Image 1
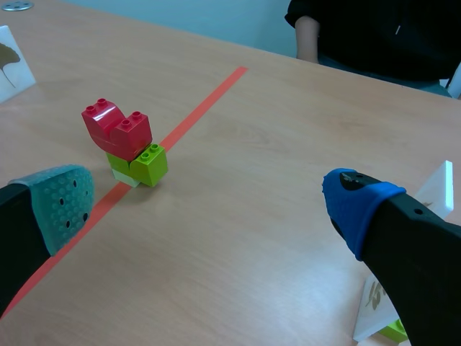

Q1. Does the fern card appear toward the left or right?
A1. Left.

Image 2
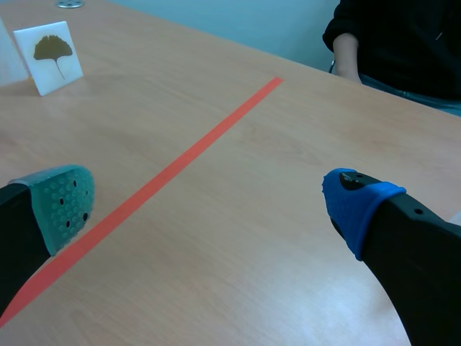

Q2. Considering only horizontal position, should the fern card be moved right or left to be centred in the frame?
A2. Right.

